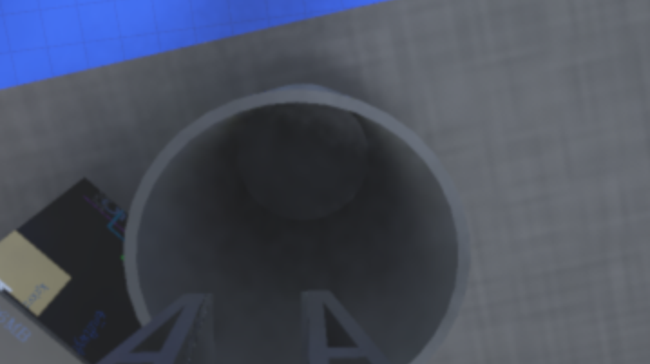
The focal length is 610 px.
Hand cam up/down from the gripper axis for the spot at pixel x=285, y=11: up
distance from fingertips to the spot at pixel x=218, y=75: 0.138 m
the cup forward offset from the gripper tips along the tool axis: 0.114 m
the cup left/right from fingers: 0.007 m to the right
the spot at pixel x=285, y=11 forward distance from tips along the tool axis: 0.129 m
